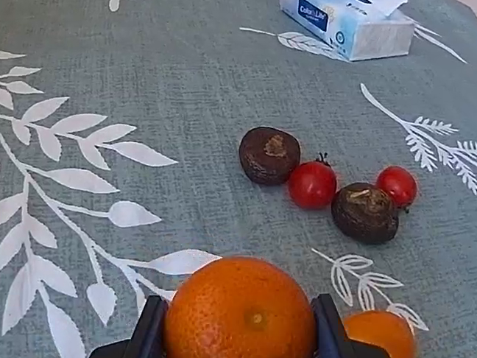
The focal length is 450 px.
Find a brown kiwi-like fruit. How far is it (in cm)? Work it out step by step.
Position in the image: (270, 152)
Endpoints: (239, 156), (299, 156)
Apparent span = 299 − 239 = 60 px
Real span ≈ 3.7 cm
Distance = focal length × real span ÷ apparent span = 450 × 3.7 ÷ 60 = 27.8 cm
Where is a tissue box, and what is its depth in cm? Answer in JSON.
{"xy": [327, 6], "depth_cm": 40.6}
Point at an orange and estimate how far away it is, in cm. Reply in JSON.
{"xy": [237, 331], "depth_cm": 10.0}
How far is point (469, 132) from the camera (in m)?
0.367
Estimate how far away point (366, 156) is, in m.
0.315
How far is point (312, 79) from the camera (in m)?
0.368
